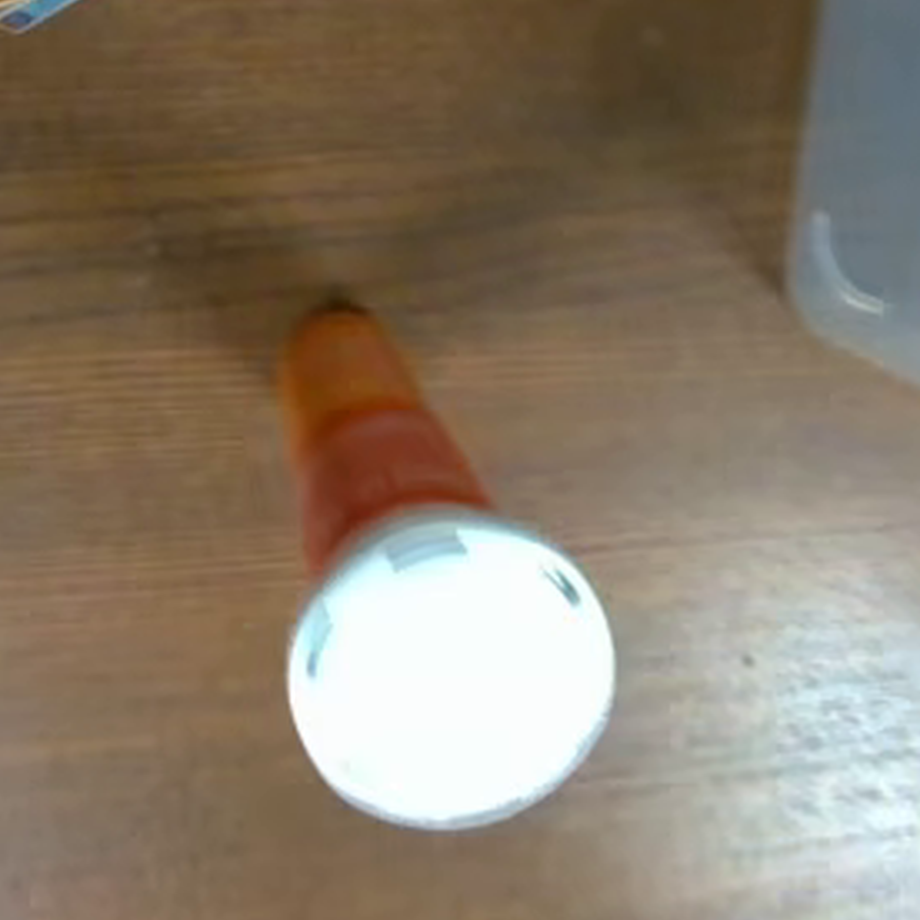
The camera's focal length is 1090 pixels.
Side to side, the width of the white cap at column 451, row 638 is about three centimetres.
